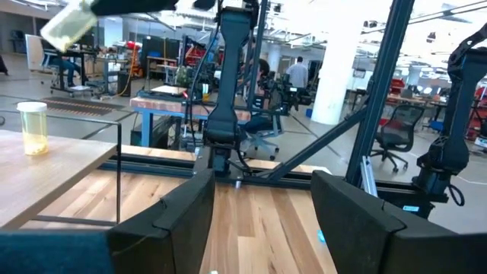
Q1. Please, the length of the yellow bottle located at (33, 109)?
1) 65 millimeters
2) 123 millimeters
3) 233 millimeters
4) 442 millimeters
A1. 1) 65 millimeters

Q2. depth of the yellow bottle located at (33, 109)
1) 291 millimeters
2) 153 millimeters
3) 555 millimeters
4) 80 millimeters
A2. 1) 291 millimeters

